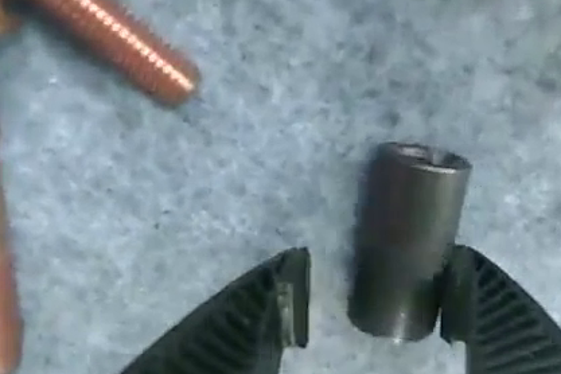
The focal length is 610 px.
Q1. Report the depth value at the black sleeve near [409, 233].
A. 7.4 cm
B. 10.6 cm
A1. B

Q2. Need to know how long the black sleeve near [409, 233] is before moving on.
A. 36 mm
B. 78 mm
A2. A

